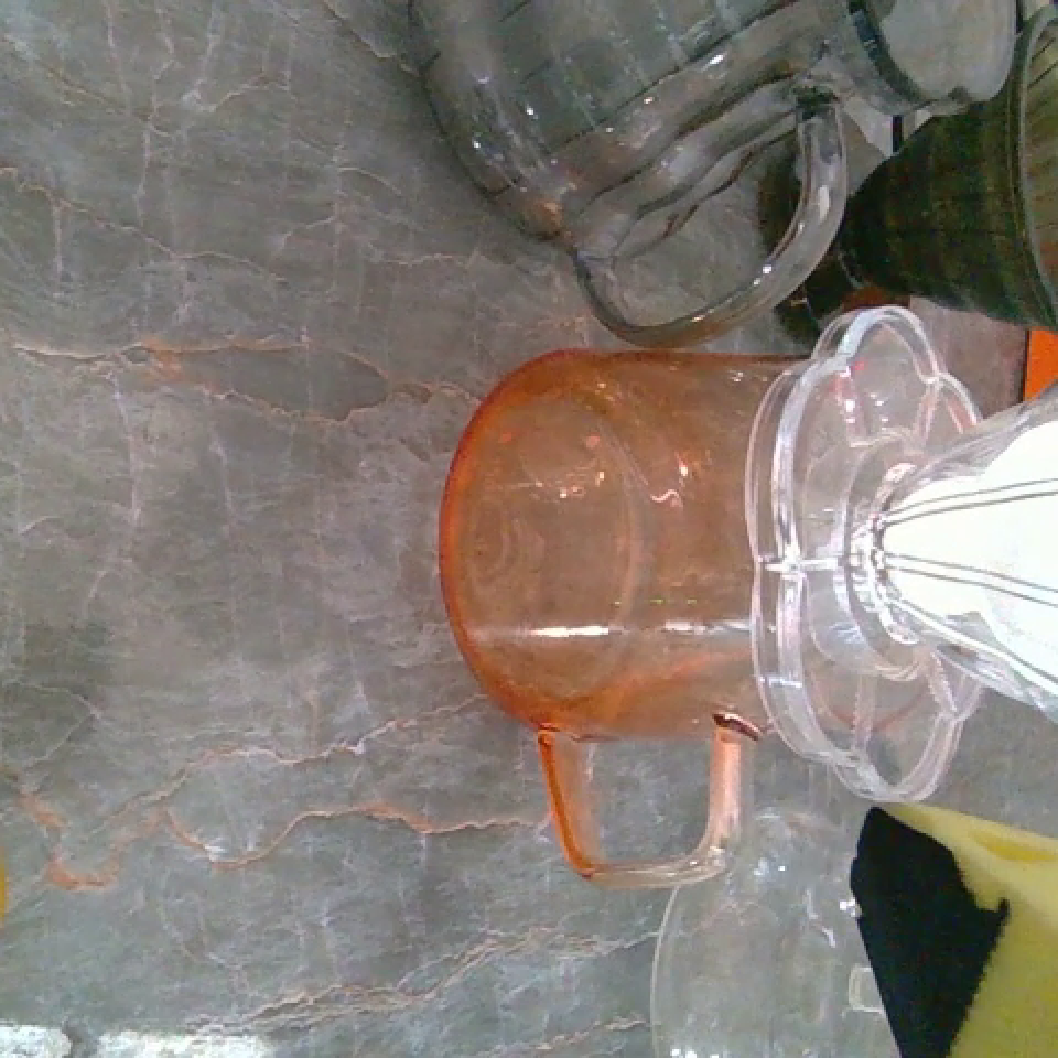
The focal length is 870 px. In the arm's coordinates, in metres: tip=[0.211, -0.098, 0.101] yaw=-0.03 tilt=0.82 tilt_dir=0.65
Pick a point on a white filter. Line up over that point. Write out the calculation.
White filter: pixel (1041, 552)
Going straight down, the gripper lands at: (113, 722)
Offset right in the picture: about 0.093 m
Offset up in the picture: about 0.031 m
Picture right, in the arm's axes = (cos(yaw), sin(yaw)) = (cos(-0.03), sin(-0.03)) = (1.000, -0.030)
Picture up, in the arm's axes = (-sin(yaw), cos(yaw)) = (0.030, 1.000)
Move = offset right * picture right + offset up * picture up = 0.093 * (1.000, -0.030) + 0.031 * (0.030, 1.000) = (0.094, 0.028) m
Target = tip + move = (0.211, -0.098) + (0.094, 0.028) = (0.305, -0.070) m
Length of the move = sqrt(0.094^2 + 0.028^2) = 0.098 m
Lined up to begin with (within 0.02 m)? 0.098 >= 0.02, so no
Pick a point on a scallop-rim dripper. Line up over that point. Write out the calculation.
Scallop-rim dripper: pixel (843, 574)
Going straight down, the gripper lands at: (113, 722)
Offset right in the picture: about 0.097 m
Offset up in the picture: about 0.027 m
Picture right, in the arm's axes = (cos(yaw), sin(yaw)) = (cos(-0.03), sin(-0.03)) = (1.000, -0.030)
Picture up, in the arm's axes = (-sin(yaw), cos(yaw)) = (0.030, 1.000)
Move = offset right * picture right + offset up * picture up = 0.097 * (1.000, -0.030) + 0.027 * (0.030, 1.000) = (0.098, 0.024) m
Target = tip + move = (0.211, -0.098) + (0.098, 0.024) = (0.309, -0.074) m
Length of the move = sqrt(0.098^2 + 0.024^2) = 0.101 m
Lined up to begin with (within 0.02 m)? 0.101 >= 0.02, so no
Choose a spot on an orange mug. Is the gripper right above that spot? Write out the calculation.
Orange mug: pixel (600, 552)
Going straight down, the gripper lands at: (113, 722)
Offset right in the picture: about 0.083 m
Offset up in the picture: about 0.033 m
Picture right, in the arm's axes = (cos(yaw), sin(yaw)) = (cos(-0.03), sin(-0.03)) = (1.000, -0.030)
Picture up, in the arm's axes = (-sin(yaw), cos(yaw)) = (0.030, 1.000)
Move = offset right * picture right + offset up * picture up = 0.083 * (1.000, -0.030) + 0.033 * (0.030, 1.000) = (0.084, 0.031) m
Target = tip + move = (0.211, -0.098) + (0.084, 0.031) = (0.295, -0.067) m
Length of the move = sqrt(0.084^2 + 0.031^2) = 0.090 m
Lined up (within 0.02 m)? 0.090 >= 0.02, so no
